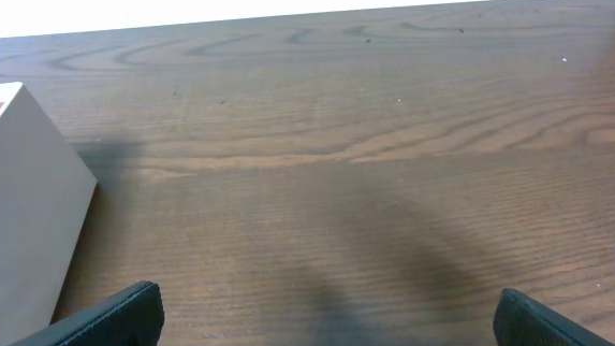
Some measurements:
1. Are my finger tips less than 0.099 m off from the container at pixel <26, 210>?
no
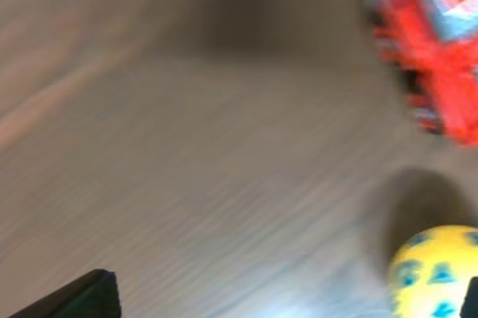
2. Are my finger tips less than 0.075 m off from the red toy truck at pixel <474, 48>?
no
